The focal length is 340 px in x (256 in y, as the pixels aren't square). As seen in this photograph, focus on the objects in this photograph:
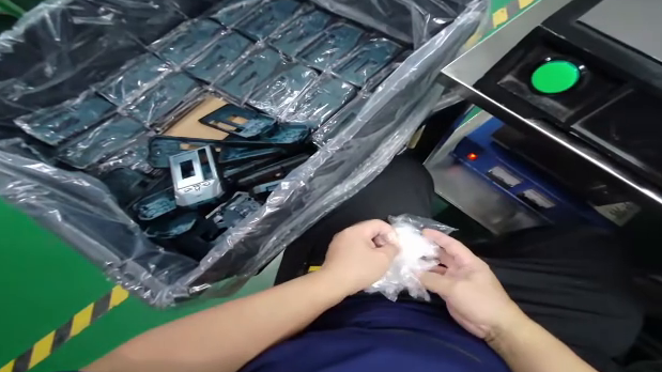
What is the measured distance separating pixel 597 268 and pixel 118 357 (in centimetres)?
52.9

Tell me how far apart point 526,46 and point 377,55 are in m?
0.34

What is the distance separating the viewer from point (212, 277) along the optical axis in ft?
1.21

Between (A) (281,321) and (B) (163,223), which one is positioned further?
(B) (163,223)

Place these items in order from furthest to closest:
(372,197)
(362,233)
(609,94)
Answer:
(372,197) → (362,233) → (609,94)

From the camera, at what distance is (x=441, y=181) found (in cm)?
87.7

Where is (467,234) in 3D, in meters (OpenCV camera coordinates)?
(0.419, 0.197, 1.022)

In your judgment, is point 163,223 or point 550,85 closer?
point 550,85

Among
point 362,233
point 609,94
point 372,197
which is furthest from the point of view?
point 372,197

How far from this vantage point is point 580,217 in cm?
72.6

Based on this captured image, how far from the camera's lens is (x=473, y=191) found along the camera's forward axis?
34.73 inches

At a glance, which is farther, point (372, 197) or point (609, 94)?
point (372, 197)

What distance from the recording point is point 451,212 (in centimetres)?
101.9

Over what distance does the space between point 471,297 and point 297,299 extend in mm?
164

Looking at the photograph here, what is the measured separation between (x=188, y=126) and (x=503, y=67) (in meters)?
0.52

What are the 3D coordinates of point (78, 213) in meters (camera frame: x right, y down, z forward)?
(-0.296, 0.042, 0.408)

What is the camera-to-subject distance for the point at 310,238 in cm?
45.1

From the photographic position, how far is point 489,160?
770mm

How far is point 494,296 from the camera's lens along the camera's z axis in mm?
319

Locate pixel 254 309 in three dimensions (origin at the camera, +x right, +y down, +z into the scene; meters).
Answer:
(-0.068, 0.146, 0.310)

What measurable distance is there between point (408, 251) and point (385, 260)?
0.168 ft

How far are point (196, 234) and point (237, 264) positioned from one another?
0.14 m

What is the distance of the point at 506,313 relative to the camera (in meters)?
0.31
